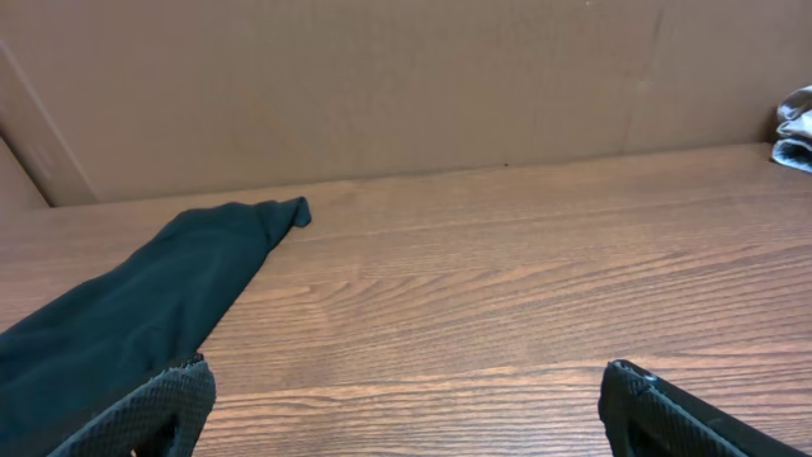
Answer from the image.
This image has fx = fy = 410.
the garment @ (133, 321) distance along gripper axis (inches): 8
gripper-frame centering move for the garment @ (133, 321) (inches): 9 left / 6 down
